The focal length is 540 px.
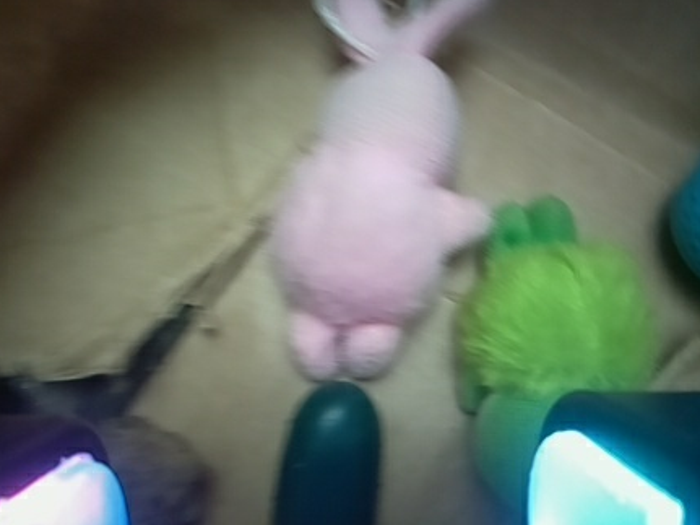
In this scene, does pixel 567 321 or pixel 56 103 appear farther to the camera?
pixel 56 103

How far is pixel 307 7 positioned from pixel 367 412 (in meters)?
0.118

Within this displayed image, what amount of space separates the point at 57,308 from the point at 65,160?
0.149 feet

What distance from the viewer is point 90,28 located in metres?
0.161

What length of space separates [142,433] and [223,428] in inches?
0.86

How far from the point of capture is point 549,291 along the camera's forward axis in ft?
0.391

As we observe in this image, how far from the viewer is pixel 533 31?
155 millimetres

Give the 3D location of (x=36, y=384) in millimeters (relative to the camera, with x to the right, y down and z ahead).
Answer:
(-90, 35, 145)

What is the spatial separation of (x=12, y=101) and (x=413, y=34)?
0.123m

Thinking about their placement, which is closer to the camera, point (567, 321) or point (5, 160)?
point (567, 321)

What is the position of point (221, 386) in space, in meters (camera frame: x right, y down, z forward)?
(-0.035, 0.034, 0.147)

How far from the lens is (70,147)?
0.513 feet

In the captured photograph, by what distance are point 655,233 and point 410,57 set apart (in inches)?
3.25

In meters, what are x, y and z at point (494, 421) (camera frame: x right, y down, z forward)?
(0.033, 0.036, 0.123)

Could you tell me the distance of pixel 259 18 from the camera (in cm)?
16.0

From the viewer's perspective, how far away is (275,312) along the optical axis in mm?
149

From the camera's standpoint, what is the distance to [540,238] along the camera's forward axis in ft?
0.428

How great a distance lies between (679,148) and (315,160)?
103 mm

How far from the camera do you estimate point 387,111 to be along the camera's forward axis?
12.3cm

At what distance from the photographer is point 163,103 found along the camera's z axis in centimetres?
15.7
